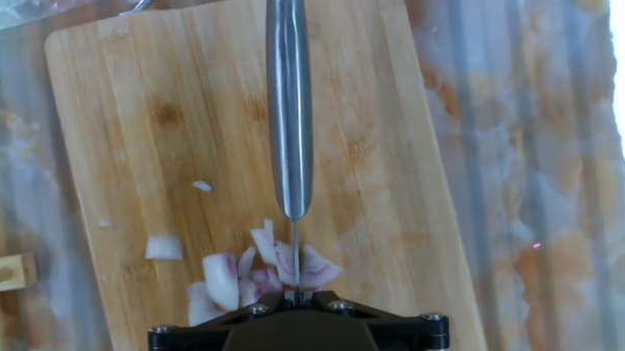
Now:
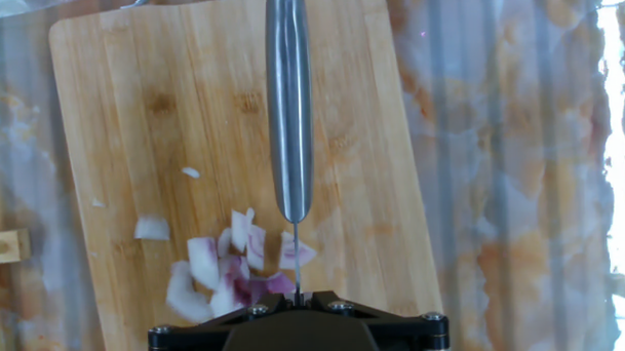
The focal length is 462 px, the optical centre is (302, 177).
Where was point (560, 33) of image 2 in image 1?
[590, 19]
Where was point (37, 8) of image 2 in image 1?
[31, 20]
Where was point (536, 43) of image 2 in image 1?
[567, 29]
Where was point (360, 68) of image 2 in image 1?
[379, 65]
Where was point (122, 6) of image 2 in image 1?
[121, 13]
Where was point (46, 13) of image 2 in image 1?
[41, 25]
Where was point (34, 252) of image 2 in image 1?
[41, 278]
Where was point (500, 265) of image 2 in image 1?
[539, 270]
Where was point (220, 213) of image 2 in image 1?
[235, 228]
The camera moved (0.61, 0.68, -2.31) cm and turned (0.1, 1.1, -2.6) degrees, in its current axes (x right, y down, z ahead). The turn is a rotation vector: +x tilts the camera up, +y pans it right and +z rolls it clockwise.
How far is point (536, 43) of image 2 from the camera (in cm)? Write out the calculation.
In image 1: (567, 29)
Lens distortion: small
With the camera's turn undone = (567, 29) rotated by (-0.1, -1.1, 2.6) degrees = (562, 43)
Parallax in x = 562 - 536 = 26 px
Pixels from centre = 562 - 302 = 260 px
Depth = (focal length * move right - pixels from centre * move ahead) / parallax = (462 * 0.61 - 260 * (-2.31)) / 26 = (281.82 - (-600.6)) / 26 = 882.42 / 26 = 33.9 cm
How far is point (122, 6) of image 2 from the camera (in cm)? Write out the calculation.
In image 1: (121, 13)
Lens distortion: small
With the camera's turn undone = (121, 13) rotated by (-0.1, -1.1, 2.6) degrees = (119, 4)
Parallax in x = 119 - 122 = -3 px, too small to triangulate
Estimated depth ~ 33.4 cm
